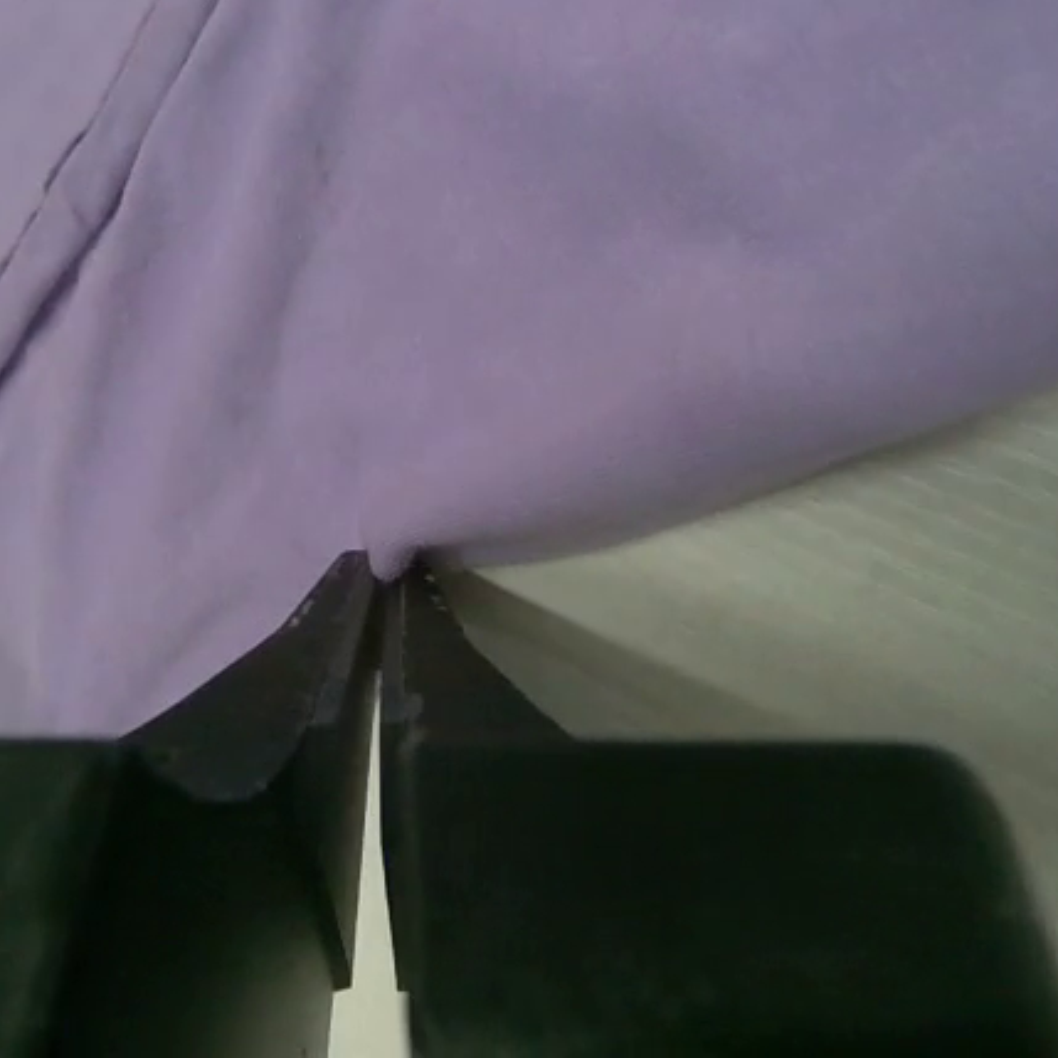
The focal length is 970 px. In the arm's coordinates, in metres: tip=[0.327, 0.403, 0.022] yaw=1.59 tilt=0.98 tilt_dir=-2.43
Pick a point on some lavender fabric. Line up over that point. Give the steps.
Lavender fabric: at (230, 230)
Where the gripper would land: (402, 582)
Offset right in the image ≈ -0.036 m
Offset up in the image ≈ 0.055 m
Image right, in the arm's axes = (cos(yaw), sin(yaw)) = (cos(1.59), sin(1.59)) = (-0.019, 1.000)
Image up, in the arm's axes = (-sin(yaw), cos(yaw)) = (-1.000, -0.019)
Move = offset right · image right + offset up · image up = -0.036 · (-0.019, 1.000) + 0.055 · (-1.000, -0.019) = (-0.054, -0.037) m
Target = tip + move = (0.327, 0.403) + (-0.054, -0.037) = (0.273, 0.366) m
Length of the move = √((-0.054)² + (-0.037)²) = 0.065 m
Lined up before the move (within 0.02 m)? 0.065 ≥ 0.02, so no
